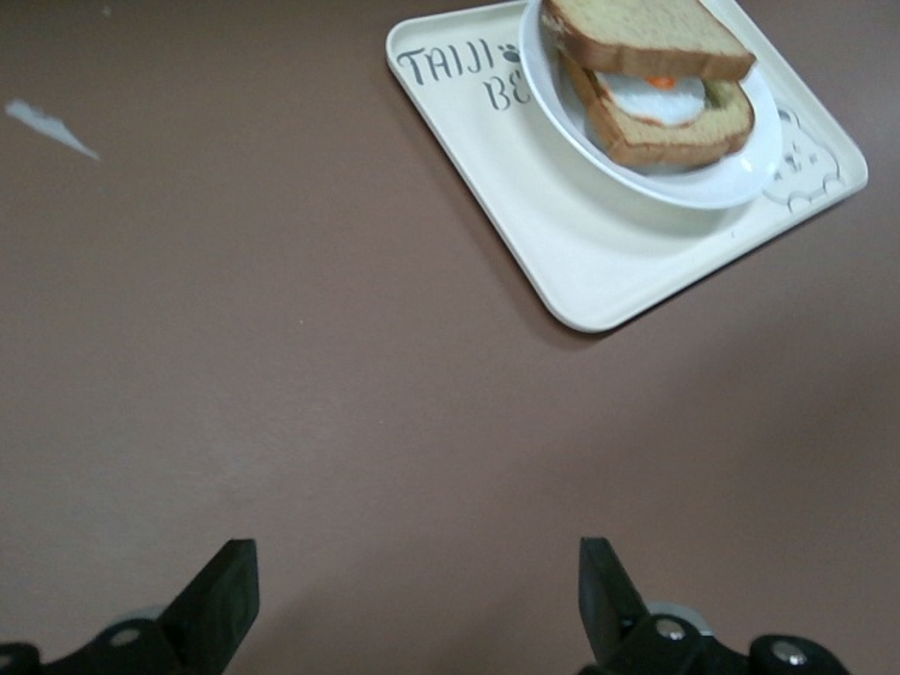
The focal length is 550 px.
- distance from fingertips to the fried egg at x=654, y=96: 14.5 inches
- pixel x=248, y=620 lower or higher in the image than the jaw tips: lower
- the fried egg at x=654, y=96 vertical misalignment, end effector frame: up 8.7 inches
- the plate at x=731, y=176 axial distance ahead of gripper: 10.8 inches
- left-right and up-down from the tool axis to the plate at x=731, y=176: right 8.9 inches and up 6.7 inches
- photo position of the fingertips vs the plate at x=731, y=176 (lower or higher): lower
